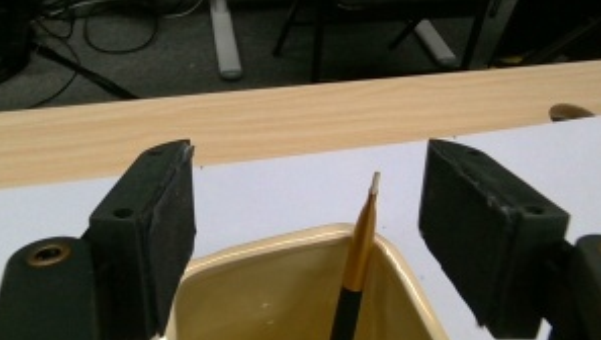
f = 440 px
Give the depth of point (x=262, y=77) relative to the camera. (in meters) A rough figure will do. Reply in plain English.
It's about 1.42 m away.
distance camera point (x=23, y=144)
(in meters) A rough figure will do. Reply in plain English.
It's roughly 0.33 m from the lens.
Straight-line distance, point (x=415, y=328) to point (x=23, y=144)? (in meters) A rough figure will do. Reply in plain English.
0.33 m or so.
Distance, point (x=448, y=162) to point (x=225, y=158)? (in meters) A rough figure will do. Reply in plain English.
roughly 0.26 m
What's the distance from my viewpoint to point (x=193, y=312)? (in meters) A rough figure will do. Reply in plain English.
That's 0.15 m.
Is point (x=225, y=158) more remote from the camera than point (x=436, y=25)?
nope
